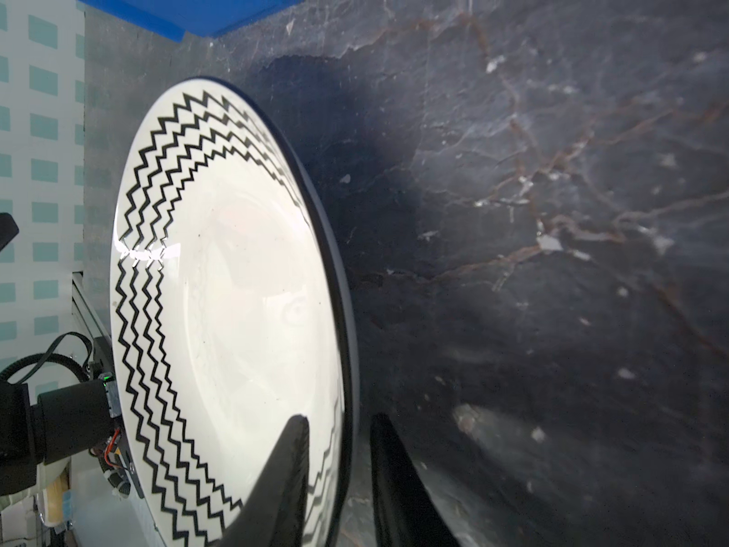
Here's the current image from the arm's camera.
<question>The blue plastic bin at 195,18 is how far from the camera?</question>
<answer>The camera is 5.8 inches from the blue plastic bin at 195,18.</answer>
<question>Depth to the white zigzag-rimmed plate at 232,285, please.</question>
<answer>It's roughly 6.4 inches from the lens.</answer>
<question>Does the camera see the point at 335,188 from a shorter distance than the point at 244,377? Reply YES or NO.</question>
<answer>YES</answer>
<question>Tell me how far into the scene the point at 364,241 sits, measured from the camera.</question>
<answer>About 4.6 inches.</answer>
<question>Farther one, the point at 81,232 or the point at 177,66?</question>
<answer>It's the point at 81,232.</answer>
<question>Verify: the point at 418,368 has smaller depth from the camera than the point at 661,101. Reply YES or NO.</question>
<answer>NO</answer>
